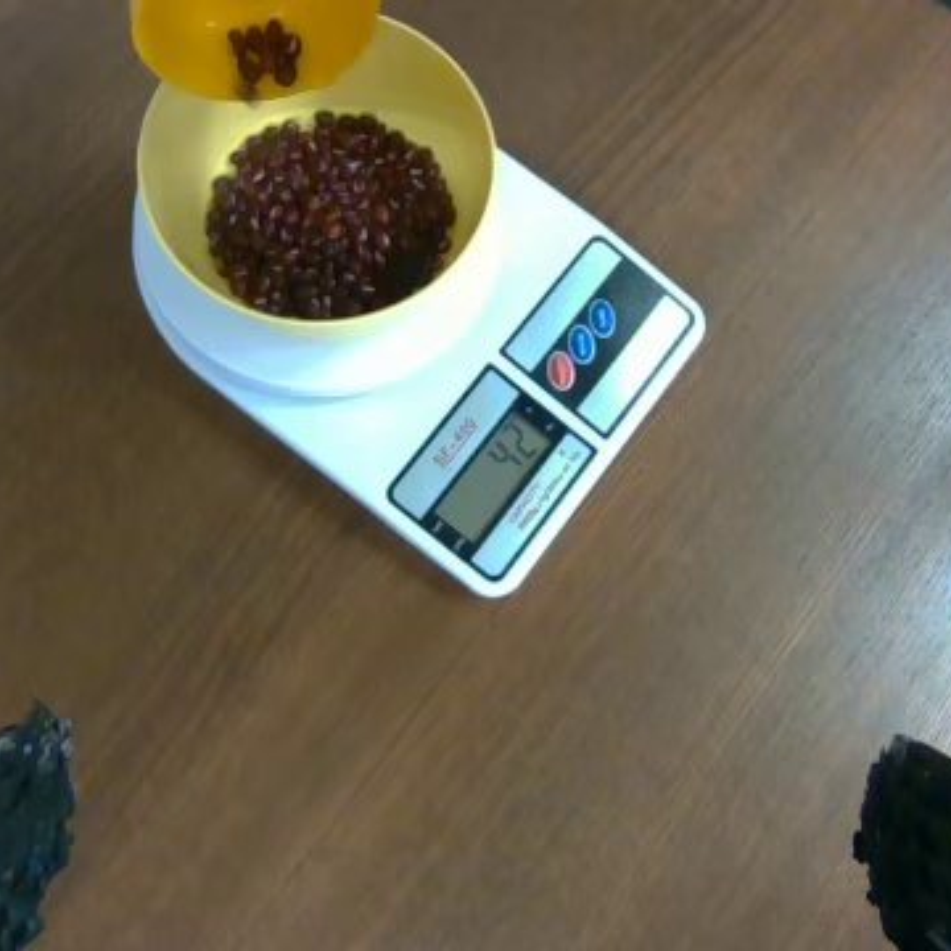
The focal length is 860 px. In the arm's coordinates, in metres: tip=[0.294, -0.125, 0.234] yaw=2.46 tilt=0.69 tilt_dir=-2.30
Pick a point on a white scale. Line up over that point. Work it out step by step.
White scale: at (471, 426)
Where the gripper would land: (451, 711)
Error right in the image ≈ 0.006 m
Error up in the image ≈ 0.108 m
Image right, in the arm's axes = (cos(yaw), sin(yaw)) = (cos(2.46), sin(2.46)) = (-0.777, 0.630)
Image up, in the arm's axes = (-sin(yaw), cos(yaw)) = (-0.630, -0.777)
Move = error right · image right + error up · image up = 0.006 · (-0.777, 0.630) + 0.108 · (-0.630, -0.777) = (-0.073, -0.080) m
Goal = tip + move = (0.294, -0.125) + (-0.073, -0.080) = (0.221, -0.205) m
Distance to move = √((-0.073)² + (-0.080)²) = 0.108 m
Lined up before moving (within 0.02 m)? 0.108 ≥ 0.02, so no
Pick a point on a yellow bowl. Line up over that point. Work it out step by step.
Yellow bowl: at (402, 83)
Where the gripper would land: (451, 711)
Error right in the image ≈ -0.023 m
Error up in the image ≈ 0.227 m
Image right, in the arm's axes = (cos(yaw), sin(yaw)) = (cos(2.46), sin(2.46)) = (-0.777, 0.630)
Image up, in the arm's axes = (-sin(yaw), cos(yaw)) = (-0.630, -0.777)
Move = error right · image right + error up · image up = -0.023 · (-0.777, 0.630) + 0.227 · (-0.630, -0.777) = (-0.125, -0.191) m
Goal = tip + move = (0.294, -0.125) + (-0.125, -0.191) = (0.169, -0.316) m
Distance to move = √((-0.125)² + (-0.191)²) = 0.228 m
Lined up before moving (within 0.02 m)? 0.228 ≥ 0.02, so no
